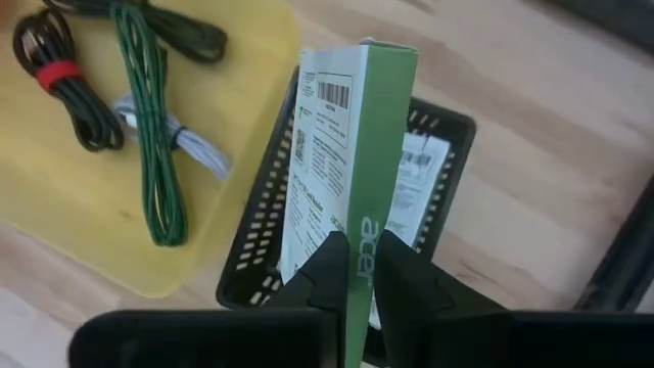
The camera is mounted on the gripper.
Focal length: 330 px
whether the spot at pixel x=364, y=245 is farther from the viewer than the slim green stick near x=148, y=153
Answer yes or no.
no
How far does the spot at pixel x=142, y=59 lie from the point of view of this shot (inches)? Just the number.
9.3
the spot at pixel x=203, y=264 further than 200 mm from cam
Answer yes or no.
yes
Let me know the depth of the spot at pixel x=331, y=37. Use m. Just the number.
0.256
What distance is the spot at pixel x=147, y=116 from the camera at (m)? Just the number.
0.235
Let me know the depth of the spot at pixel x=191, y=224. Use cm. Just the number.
25.8
